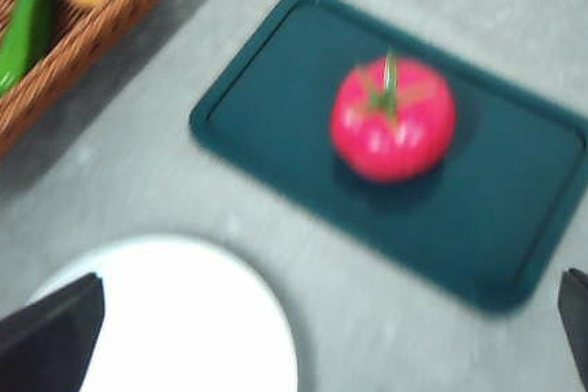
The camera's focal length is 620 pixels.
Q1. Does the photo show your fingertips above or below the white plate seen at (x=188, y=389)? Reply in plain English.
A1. In the photo, the fingertips are above the white plate seen at (x=188, y=389).

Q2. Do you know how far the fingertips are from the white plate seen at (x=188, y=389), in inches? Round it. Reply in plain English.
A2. Distance is 12 inches.

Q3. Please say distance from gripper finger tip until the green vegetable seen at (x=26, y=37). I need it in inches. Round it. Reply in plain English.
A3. I estimate 16 inches.

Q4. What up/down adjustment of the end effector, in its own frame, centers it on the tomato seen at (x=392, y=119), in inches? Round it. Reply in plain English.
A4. In gripper coordinates, the vertical correction needed to align with the tomato seen at (x=392, y=119) is 2 inches down.

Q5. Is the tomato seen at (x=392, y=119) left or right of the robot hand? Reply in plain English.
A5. Right, judging by the image.

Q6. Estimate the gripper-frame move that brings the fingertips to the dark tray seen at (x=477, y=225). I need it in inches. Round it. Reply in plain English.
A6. It's 4 inches right, 5 inches down and 10 inches forward in the gripper's frame.

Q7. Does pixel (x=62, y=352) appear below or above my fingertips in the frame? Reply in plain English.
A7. In the frame, pixel (x=62, y=352) is below the fingertips.

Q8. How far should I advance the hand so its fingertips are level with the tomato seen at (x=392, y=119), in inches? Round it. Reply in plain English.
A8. Close to 10 inches.

